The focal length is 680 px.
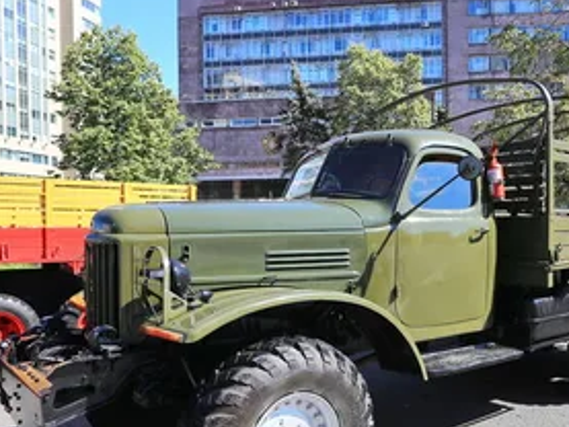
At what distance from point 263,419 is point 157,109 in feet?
99.6

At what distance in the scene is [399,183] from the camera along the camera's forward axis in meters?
4.56

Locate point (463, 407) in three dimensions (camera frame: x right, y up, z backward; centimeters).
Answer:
(156, -169, -570)

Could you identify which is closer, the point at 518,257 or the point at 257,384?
the point at 257,384

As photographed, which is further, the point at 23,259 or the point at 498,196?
the point at 23,259

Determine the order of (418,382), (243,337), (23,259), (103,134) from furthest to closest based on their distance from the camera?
(103,134) > (23,259) > (418,382) > (243,337)

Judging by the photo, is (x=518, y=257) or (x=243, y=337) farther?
(x=518, y=257)

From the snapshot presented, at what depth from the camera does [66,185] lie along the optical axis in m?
8.33

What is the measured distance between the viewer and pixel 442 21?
242 feet

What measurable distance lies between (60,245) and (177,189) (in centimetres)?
243

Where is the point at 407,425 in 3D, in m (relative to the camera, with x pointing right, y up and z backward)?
(0.98, -1.69, -5.25)

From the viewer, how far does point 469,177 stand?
4.28 m

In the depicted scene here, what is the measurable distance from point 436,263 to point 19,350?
104 inches

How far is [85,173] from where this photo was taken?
31452mm

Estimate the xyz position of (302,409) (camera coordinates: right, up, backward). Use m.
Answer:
(0.10, -1.03, -3.55)

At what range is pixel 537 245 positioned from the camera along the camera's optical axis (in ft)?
16.5

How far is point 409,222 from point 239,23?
8026 centimetres

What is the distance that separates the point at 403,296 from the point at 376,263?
0.34 meters

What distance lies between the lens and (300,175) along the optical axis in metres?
5.42

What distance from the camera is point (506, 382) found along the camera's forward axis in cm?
643

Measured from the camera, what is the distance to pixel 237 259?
395 centimetres

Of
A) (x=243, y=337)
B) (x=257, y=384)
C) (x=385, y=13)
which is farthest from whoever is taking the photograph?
(x=385, y=13)

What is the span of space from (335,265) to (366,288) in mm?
269
